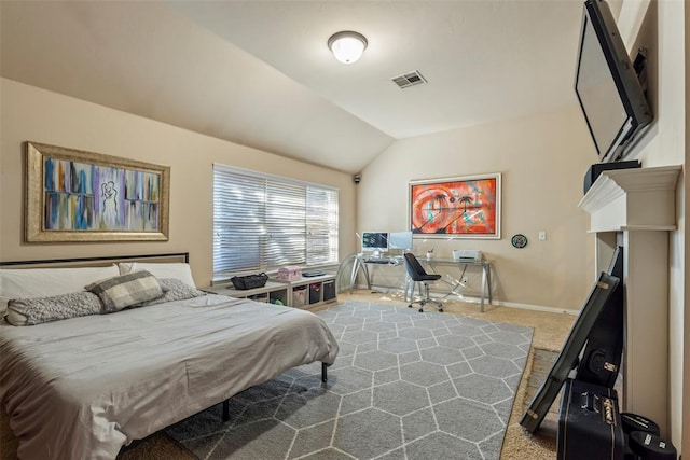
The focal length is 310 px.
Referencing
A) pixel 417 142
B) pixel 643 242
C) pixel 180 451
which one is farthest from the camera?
pixel 417 142

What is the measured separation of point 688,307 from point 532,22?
8.23 ft

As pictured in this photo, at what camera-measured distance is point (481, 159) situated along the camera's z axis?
16.7 ft

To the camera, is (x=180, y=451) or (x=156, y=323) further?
(x=156, y=323)

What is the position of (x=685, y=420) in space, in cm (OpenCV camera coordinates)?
(126, 71, 115)

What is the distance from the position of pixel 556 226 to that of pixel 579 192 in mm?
544

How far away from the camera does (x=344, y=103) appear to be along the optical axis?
4.29 metres

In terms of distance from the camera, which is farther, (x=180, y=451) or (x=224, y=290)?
(x=224, y=290)

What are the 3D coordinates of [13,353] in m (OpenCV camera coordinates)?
(-1.78, 0.67, 1.67)

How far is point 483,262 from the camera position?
15.5 ft

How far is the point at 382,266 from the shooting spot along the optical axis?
6.13 meters

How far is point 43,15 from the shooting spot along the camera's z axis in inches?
88.5

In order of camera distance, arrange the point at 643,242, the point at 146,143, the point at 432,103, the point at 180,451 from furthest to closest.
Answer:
the point at 432,103 → the point at 146,143 → the point at 180,451 → the point at 643,242

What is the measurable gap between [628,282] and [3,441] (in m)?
3.28

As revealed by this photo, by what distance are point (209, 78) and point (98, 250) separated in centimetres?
203

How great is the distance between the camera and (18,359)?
1612mm

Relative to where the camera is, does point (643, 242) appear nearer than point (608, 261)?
Yes

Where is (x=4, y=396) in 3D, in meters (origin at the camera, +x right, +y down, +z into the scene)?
(-1.76, 0.86, 1.61)

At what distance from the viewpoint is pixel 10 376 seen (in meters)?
1.60

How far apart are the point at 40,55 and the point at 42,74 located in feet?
0.55

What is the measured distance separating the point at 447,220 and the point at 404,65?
2886mm

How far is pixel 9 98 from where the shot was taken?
2.47 meters

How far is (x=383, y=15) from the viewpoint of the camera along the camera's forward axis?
250 centimetres
